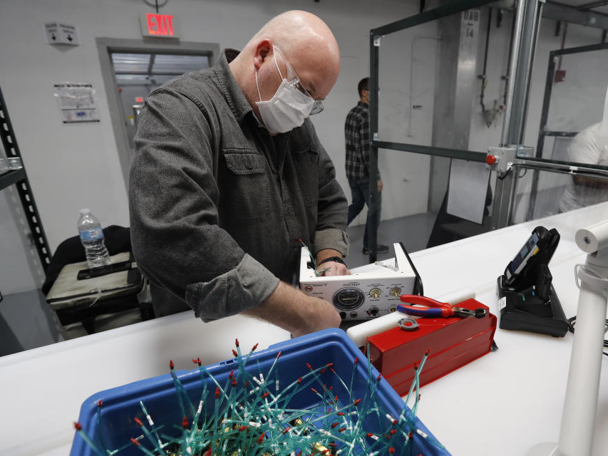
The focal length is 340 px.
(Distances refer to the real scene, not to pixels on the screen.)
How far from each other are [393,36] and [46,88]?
9.09ft

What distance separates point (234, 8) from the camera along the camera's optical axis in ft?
8.97

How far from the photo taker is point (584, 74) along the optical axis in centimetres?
297

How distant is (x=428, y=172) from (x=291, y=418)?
3843 millimetres

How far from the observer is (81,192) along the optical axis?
2627 millimetres

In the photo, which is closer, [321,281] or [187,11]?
[321,281]

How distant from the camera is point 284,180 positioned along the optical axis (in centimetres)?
96

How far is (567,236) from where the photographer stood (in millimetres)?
1157

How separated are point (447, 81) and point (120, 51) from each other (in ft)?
9.76

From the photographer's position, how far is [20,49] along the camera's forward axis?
2.24 meters

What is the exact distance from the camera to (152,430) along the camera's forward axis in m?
0.41

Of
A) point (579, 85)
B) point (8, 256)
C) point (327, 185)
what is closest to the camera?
point (327, 185)

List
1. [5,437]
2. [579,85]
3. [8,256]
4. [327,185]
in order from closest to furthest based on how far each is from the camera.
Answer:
[5,437], [327,185], [8,256], [579,85]

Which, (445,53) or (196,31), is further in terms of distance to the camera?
(445,53)

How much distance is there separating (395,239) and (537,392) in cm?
305

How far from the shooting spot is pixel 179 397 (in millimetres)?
421

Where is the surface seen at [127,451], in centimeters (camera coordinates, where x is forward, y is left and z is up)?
(41, 21, -27)

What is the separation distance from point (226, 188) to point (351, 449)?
622mm

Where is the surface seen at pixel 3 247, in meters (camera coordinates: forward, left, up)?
(2.31, 2.01, -0.13)

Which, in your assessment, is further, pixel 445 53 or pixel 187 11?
pixel 445 53

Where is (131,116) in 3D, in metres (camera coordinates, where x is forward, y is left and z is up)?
(3.35, 1.69, 1.09)

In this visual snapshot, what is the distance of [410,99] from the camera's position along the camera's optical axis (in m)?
3.25

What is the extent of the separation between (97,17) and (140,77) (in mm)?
1807
